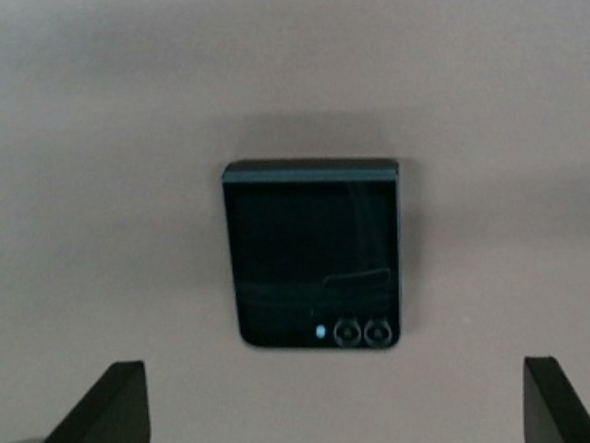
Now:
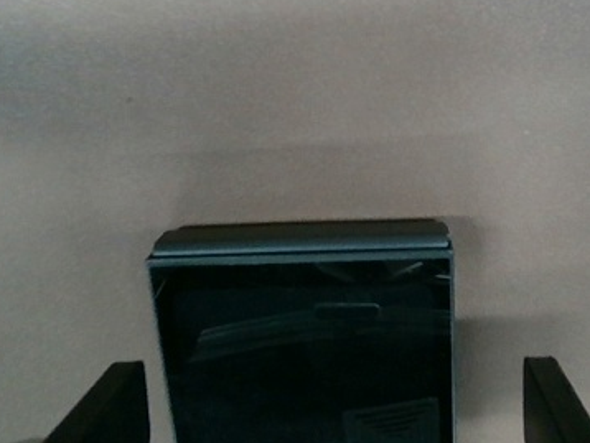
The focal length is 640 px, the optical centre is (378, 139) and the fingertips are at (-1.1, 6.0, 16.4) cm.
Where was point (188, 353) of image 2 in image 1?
[244, 233]
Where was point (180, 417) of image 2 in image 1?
[238, 273]
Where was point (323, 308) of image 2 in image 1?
[324, 209]
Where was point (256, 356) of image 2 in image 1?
[283, 236]
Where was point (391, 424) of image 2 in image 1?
[362, 282]
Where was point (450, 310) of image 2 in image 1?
[397, 211]
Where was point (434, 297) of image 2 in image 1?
[387, 203]
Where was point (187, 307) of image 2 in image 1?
[244, 206]
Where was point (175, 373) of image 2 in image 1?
[236, 246]
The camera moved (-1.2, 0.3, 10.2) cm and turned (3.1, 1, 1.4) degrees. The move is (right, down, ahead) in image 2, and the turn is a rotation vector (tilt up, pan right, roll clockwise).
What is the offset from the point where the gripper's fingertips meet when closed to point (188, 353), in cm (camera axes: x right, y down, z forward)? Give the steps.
In image 1: (244, 233)
Lens distortion: small
Corrected for the turn = (244, 233) rotated by (-3.1, -1, -1.4) degrees = (234, 273)
Parallax in y = 273 - 353 = -80 px
Pixels from centre = 273 - 139 = 134 px
Depth = (focal length * move down - pixels from centre * move ahead) / parallax = (640 * 0.3 - 134 * 10.2) / (-80) = (192 - 1366.8) / (-80) = -1174.8 / (-80) = 14.7 cm
Right of the camera = (x - centre x) * depth / focal length = (188 - 378) * 14.7 / 640 = -4.4 cm
Down from the camera = (y - centre y) * depth / focal length = (353 - 139) * 14.7 / 640 = 4.9 cm
From the fingertips = (right, down, depth) - fingertips = (-4.4, 4.9, 14.7) - (-1.1, 6.0, 16.4) = (-3.3, -1.1, -1.7) cm
If I closed now, would that point be between the fingertips? maybe
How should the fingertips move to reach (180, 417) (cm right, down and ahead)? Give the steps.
In image 1: (238, 273)
Lens distortion: small
Corrected for the turn = (238, 273) rotated by (-3.1, -1, -1.4) degrees = (228, 314)
Parallax in y = 314 - 417 = -103 px
Pixels from centre = 314 - 139 = 175 px
Depth = (focal length * move down - pixels from centre * move ahead) / parallax = (640 * 0.3 - 175 * 10.2) / (-103) = (192 - 1785) / (-103) = -1593 / (-103) = 15.5 cm
Right of the camera = (x - centre x) * depth / focal length = (180 - 378) * 15.5 / 640 = -4.8 cm
Down from the camera = (y - centre y) * depth / focal length = (417 - 139) * 15.5 / 640 = 6.7 cm
From the fingertips = (right, down, depth) - fingertips = (-4.8, 6.7, 15.5) - (-1.1, 6.0, 16.4) = (-3.7, 0.7, -0.9) cm
If I closed now, would that point be between the fingertips? maybe
